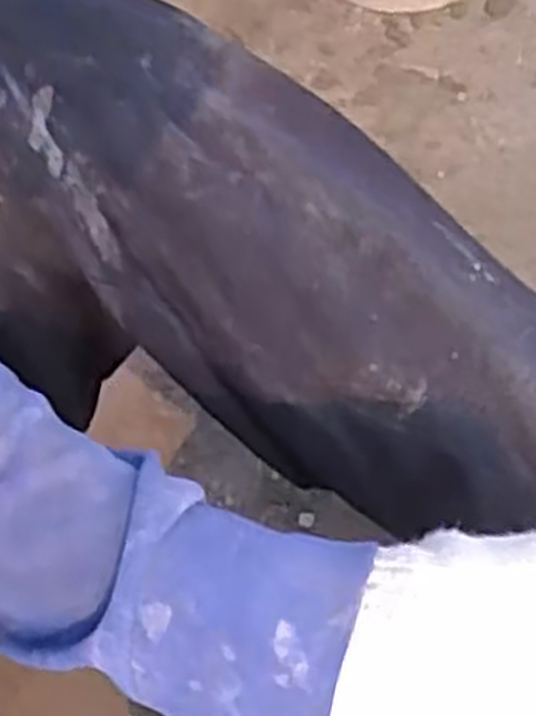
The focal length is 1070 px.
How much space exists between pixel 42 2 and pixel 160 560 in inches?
8.80

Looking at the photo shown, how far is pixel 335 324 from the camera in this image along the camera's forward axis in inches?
17.23

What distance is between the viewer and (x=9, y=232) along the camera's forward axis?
0.418 meters

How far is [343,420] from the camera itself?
0.451m

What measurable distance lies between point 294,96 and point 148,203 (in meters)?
0.084

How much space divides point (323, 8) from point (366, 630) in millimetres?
696

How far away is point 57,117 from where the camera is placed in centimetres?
41.0

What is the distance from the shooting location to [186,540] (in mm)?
299

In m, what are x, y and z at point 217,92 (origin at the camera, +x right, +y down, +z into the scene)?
(-0.020, -0.107, 0.439)

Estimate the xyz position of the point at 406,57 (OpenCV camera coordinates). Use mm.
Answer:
(109, -235, 840)

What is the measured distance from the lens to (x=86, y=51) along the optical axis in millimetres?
406

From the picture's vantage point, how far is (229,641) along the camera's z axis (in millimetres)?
282

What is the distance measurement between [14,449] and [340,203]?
0.190m

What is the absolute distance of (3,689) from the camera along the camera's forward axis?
0.593 m

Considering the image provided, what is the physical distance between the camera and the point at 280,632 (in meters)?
0.281

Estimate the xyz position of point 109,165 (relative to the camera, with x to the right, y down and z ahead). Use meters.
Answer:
(-0.059, -0.073, 0.417)

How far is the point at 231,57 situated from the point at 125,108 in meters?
0.057

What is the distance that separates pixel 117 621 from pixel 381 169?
0.865 ft
